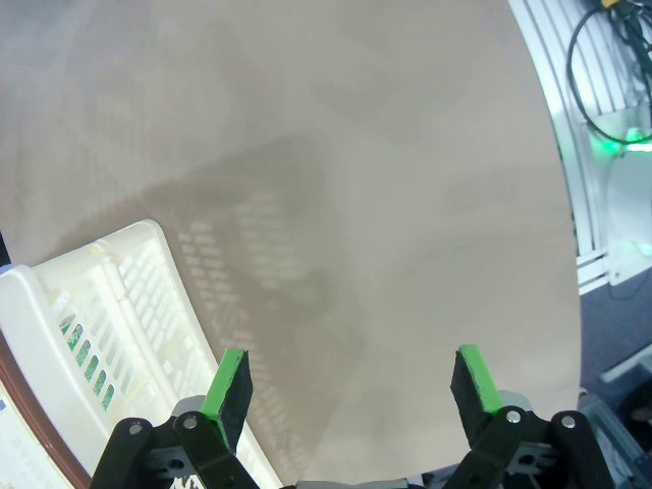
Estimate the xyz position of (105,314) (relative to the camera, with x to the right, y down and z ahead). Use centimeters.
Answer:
(-14.5, 4.2, 21.3)

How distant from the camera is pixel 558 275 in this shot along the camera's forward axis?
0.984 ft

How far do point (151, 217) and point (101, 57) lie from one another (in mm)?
169

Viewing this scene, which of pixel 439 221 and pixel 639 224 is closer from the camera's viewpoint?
pixel 439 221

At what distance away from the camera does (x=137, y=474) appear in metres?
0.071

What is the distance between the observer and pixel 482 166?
0.923ft

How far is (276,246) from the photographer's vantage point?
1.013 feet

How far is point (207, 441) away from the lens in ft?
0.266

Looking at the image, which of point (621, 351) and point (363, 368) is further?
point (621, 351)

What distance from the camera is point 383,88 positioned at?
10.69 inches

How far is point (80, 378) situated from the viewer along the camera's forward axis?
0.167 metres

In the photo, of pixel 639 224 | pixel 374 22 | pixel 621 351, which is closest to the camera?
pixel 374 22

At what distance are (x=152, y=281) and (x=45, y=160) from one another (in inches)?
7.77

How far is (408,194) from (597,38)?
1.316 feet

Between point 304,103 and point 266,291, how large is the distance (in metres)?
0.162

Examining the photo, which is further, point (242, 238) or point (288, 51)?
point (242, 238)

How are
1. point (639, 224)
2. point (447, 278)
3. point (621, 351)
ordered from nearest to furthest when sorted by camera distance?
point (447, 278), point (639, 224), point (621, 351)

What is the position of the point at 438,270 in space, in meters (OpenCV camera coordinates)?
(0.097, 0.017, 0.306)

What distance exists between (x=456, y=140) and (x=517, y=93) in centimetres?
7.2

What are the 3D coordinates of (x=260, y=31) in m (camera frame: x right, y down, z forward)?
(-0.053, -0.181, 0.264)

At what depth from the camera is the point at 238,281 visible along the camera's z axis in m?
0.319

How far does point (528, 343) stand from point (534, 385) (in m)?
0.057

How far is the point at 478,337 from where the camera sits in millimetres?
319
